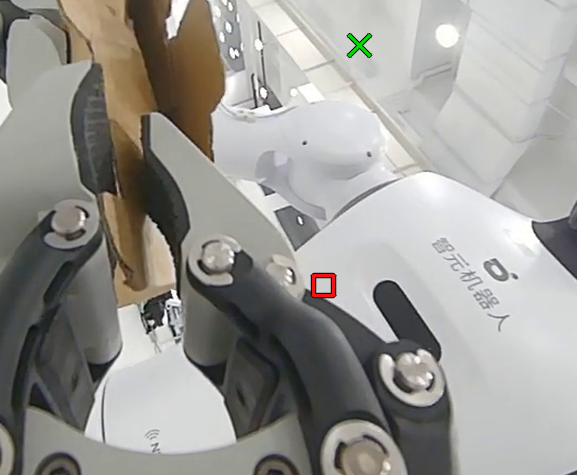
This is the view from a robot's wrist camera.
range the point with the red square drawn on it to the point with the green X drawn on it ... 18.4 feet
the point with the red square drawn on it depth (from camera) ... 1.6 feet
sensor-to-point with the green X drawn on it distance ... 18.4 feet
